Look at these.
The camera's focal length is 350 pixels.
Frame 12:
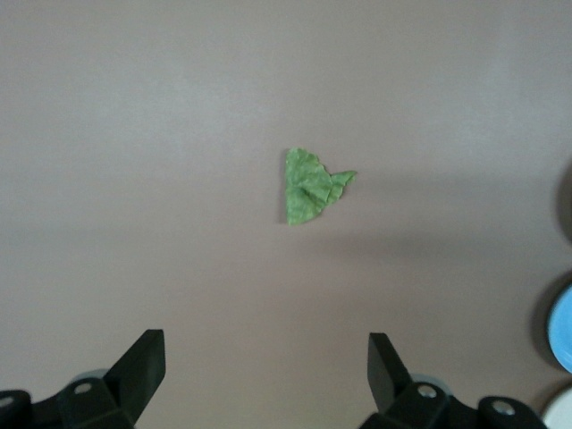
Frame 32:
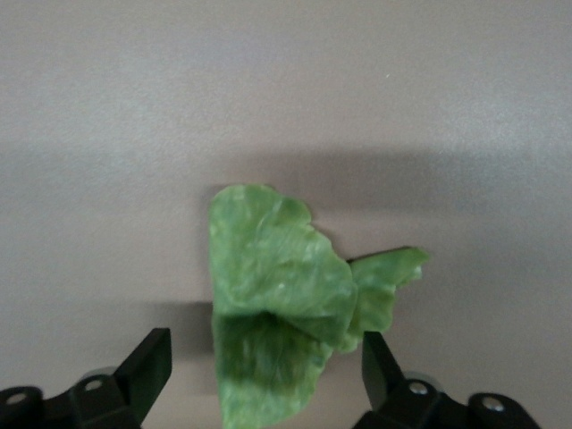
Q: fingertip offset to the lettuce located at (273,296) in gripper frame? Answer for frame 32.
0.1 in right, 1.0 in up, 0.1 in back

